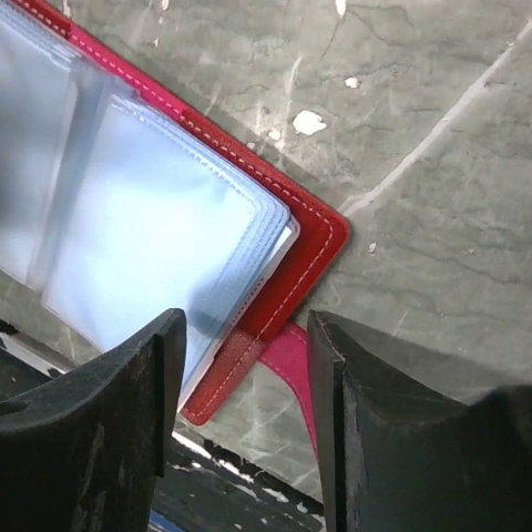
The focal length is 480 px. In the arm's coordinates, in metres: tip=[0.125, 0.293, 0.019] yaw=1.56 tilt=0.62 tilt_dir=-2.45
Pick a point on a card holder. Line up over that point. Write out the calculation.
Card holder: at (141, 211)
Where the gripper would land: (256, 313)
Gap right in the image ≈ -0.037 m
Gap up in the image ≈ 0.032 m
Image right, in the arm's axes = (cos(yaw), sin(yaw)) = (cos(1.56), sin(1.56)) = (0.011, 1.000)
Image up, in the arm's axes = (-sin(yaw), cos(yaw)) = (-1.000, 0.011)
Move = gap right * image right + gap up * image up = -0.037 * (0.011, 1.000) + 0.032 * (-1.000, 0.011) = (-0.032, -0.037) m
Target = tip + move = (0.125, 0.293) + (-0.032, -0.037) = (0.093, 0.256) m
Length of the move = sqrt((-0.032)^2 + (-0.037)^2) = 0.049 m
Lined up before moving (within 0.02 m)? 0.049 >= 0.02, so no
